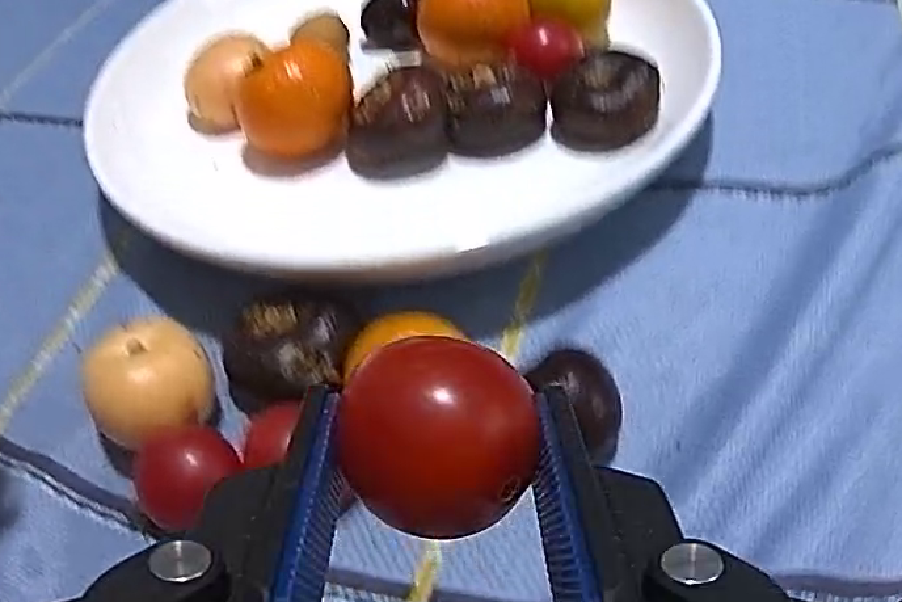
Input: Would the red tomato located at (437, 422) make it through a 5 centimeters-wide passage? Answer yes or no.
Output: yes
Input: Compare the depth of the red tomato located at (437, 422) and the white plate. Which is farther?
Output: white plate
